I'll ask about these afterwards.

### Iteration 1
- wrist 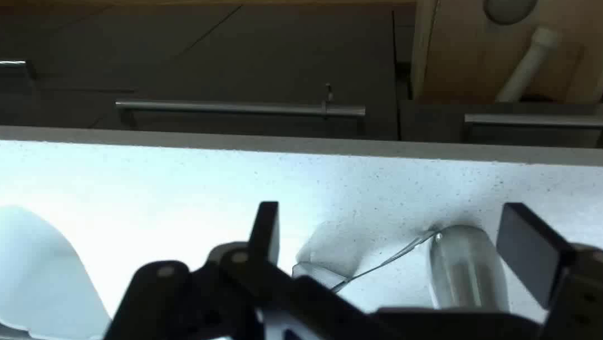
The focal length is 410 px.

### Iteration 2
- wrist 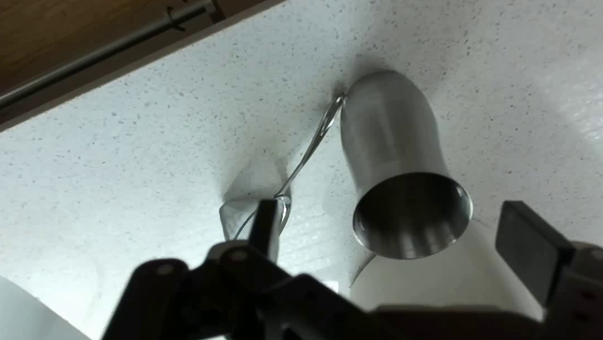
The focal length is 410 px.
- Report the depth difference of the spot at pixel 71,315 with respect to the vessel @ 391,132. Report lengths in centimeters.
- The spot at pixel 71,315 sits 30.4 cm further back.
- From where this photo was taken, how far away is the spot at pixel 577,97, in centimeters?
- It's 39.3 cm away.
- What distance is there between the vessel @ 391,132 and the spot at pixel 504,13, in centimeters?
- The distance is about 15.6 cm.
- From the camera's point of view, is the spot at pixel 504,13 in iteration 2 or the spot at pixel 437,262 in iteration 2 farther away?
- That would be the spot at pixel 437,262 in iteration 2.
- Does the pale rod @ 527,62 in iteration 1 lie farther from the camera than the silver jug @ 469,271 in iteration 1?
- yes
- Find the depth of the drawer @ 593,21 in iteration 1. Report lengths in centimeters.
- Its depth is about 60.4 cm.
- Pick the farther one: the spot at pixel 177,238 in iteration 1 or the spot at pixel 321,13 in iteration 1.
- It's the spot at pixel 321,13 in iteration 1.
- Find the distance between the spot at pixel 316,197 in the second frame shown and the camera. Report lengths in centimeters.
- About 47.4 cm.
